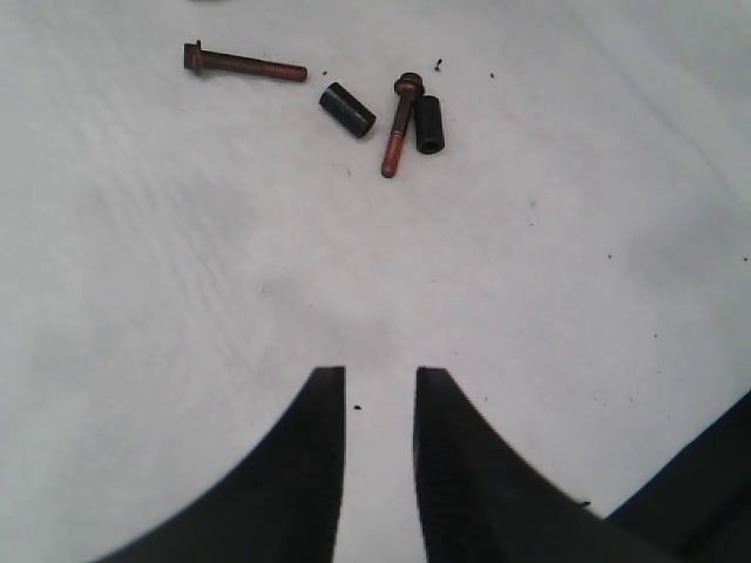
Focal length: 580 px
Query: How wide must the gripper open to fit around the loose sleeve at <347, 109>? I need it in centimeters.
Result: Probably around 1.8 cm.
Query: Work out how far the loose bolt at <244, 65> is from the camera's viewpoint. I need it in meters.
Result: Approximately 0.366 m.
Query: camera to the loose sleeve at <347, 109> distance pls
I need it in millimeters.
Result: Depth: 364 mm.
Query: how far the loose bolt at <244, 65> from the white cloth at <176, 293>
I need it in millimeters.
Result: About 153 mm apart.
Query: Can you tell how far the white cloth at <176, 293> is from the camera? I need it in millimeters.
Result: Estimated at 310 mm.
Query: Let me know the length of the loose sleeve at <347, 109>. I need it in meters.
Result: It measures roughly 0.037 m.
